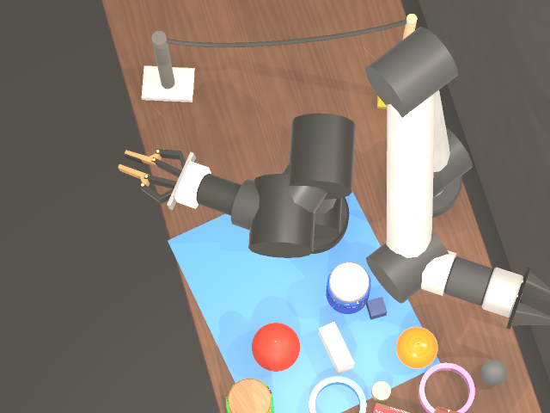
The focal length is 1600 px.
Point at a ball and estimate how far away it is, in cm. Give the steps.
Position in the image: (493, 372)
Edges: (481, 372), (506, 372)
Span in pixels = 506 − 481 = 25 px
True span ≈ 4.1 cm
Distance from the camera = focal length × true span ÷ span in pixels = 1600 × 4.1 ÷ 25 = 262.4 cm
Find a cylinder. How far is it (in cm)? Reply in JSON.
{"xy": [381, 391], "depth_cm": 266.0}
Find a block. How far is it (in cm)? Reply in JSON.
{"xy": [376, 308], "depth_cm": 269.7}
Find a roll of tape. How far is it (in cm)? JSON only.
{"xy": [452, 368], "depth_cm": 267.3}
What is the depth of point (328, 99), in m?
2.83
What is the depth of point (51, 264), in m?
3.72
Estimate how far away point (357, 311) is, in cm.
271.6
